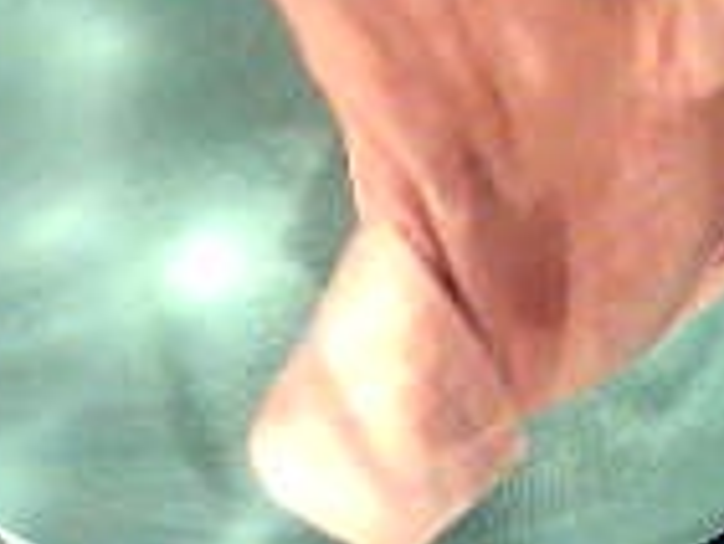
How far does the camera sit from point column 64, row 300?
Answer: about 16.0 centimeters
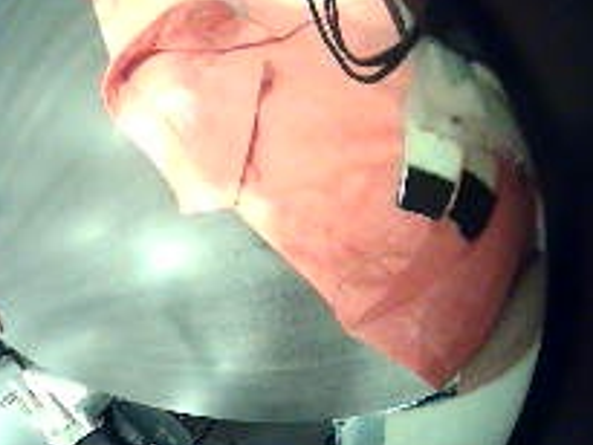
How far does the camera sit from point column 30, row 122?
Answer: about 14.4 centimeters
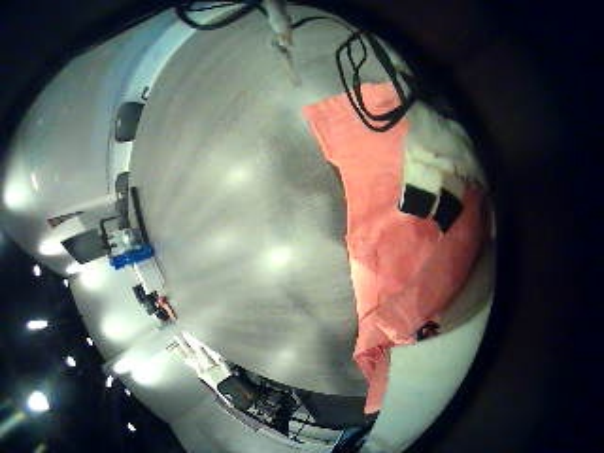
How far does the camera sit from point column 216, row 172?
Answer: about 22.8 centimeters
